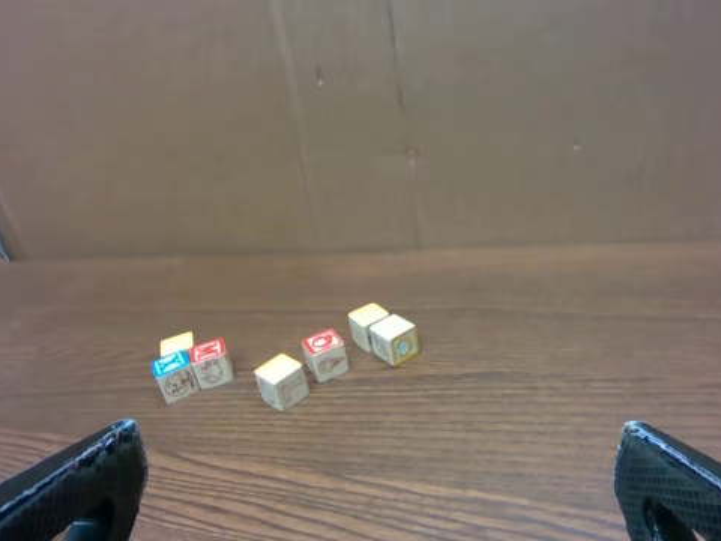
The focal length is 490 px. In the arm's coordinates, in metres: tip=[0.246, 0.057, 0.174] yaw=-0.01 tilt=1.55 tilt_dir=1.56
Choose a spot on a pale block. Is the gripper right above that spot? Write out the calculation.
Pale block: pixel (280, 374)
Where the gripper would land: below the image
Error right in the image ≈ -0.105 m
Error up in the image ≈ 0.246 m
Image right, in the arm's axes = (cos(yaw), sin(yaw)) = (cos(-0.01), sin(-0.01)) = (1.000, -0.010)
Image up, in the arm's axes = (-sin(yaw), cos(yaw)) = (0.010, 1.000)
Move = error right × image right + error up × image up = -0.105 × (1.000, -0.010) + 0.246 × (0.010, 1.000) = (-0.103, 0.247) m
Target = tip + move = (0.246, 0.057) + (-0.103, 0.247) = (0.143, 0.304) m
Distance to move = √((-0.103)² + 0.247²) = 0.268 m
Lined up (within 0.02 m)? 0.268 ≥ 0.02, so no
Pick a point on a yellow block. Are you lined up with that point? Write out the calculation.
Yellow block: pixel (179, 343)
Where the gripper would land: below the image
Error right in the image ≈ -0.218 m
Error up in the image ≈ 0.316 m
Image right, in the arm's axes = (cos(yaw), sin(yaw)) = (cos(-0.01), sin(-0.01)) = (1.000, -0.010)
Image up, in the arm's axes = (-sin(yaw), cos(yaw)) = (0.010, 1.000)
Move = error right × image right + error up × image up = -0.218 × (1.000, -0.010) + 0.316 × (0.010, 1.000) = (-0.215, 0.318) m
Target = tip + move = (0.246, 0.057) + (-0.215, 0.318) = (0.031, 0.375) m
Distance to move = √((-0.215)² + 0.318²) = 0.384 m
Lined up (within 0.02 m)? 0.384 ≥ 0.02, so no
